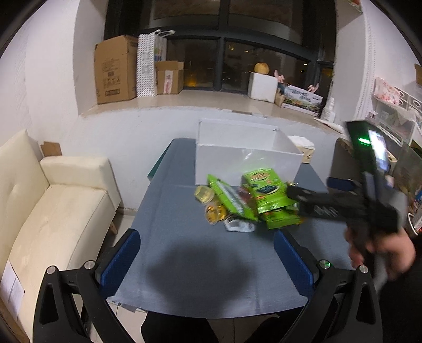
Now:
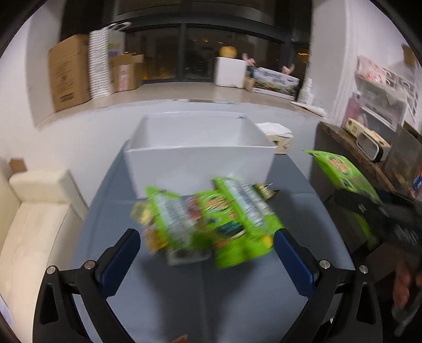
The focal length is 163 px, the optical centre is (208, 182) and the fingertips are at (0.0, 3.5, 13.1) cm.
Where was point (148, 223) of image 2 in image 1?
[209, 200]
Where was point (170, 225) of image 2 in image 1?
[232, 200]
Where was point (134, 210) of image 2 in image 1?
[198, 191]
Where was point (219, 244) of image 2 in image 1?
[266, 214]
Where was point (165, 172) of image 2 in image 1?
[221, 165]
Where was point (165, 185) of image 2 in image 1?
[219, 176]
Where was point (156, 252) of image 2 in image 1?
[215, 222]
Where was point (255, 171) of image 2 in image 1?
[287, 172]
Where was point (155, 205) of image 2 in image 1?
[217, 187]
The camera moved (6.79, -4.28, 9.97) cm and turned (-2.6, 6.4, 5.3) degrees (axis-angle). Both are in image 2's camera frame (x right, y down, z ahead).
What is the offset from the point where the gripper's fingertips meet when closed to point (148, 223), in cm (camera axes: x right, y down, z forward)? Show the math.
In image 1: (209, 200)
Lens distortion: too large to triangulate
Depth ≈ 26.8 cm
Right of the camera ≈ -10.6 cm
Down from the camera ≈ 7.1 cm
From the fingertips = (right, down, depth) - fingertips = (-10.6, 7.1, 26.8) - (0.0, 3.5, 13.1) = (-10.6, 3.6, 13.7) cm
Between the fingers? no
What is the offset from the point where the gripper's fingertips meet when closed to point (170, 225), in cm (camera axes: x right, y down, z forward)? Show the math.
In image 1: (232, 200)
Lens distortion: small
Without the rotation = (232, 200) rotated by (2.6, -6.4, -5.3) degrees = (215, 191)
Parallax in x = 215 - 170 = 45 px
Pixels from centre = 215 - 208 = 7 px
Depth = (focal length × move right - pixels from centre × move ahead) / parallax = (163 × 6.79 - 7 × 9.97) / 45 = (1106.77 - 69.79) / 45 = 1036.98 / 45 = 23.0 cm
Right of the camera ≈ -5.6 cm
Down from the camera ≈ 6.3 cm
From the fingertips = (right, down, depth) - fingertips = (-5.6, 6.3, 23.0) - (0.0, 3.5, 13.1) = (-5.6, 2.8, 9.9) cm
Between the fingers? no
